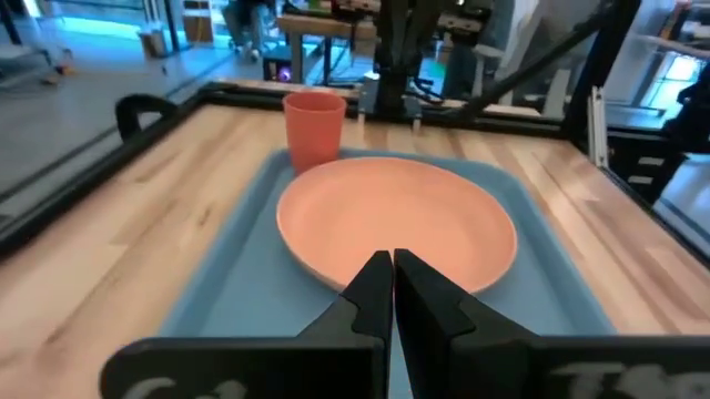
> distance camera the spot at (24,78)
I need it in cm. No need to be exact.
Roughly 289 cm
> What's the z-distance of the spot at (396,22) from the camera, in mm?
Roughly 402 mm
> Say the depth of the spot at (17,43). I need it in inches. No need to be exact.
Roughly 122 in
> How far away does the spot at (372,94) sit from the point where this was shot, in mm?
Roughly 747 mm
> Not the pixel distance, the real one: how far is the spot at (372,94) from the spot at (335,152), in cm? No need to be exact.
Roughly 32 cm
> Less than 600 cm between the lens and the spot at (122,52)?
Yes
